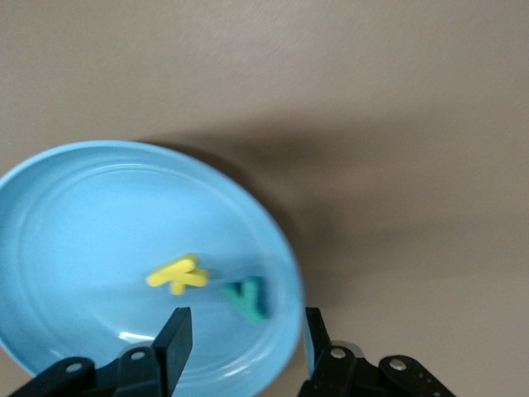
In the pointing direction, the distance still to close between the jaws and the blue plate located at (83, 208) is 3 centimetres.
To point right at the blue plate located at (83, 208), the image-frame shift for the gripper is up.
I need to move sideways to line up with the blue plate located at (83, 208), and the move is 10 centimetres to the left.
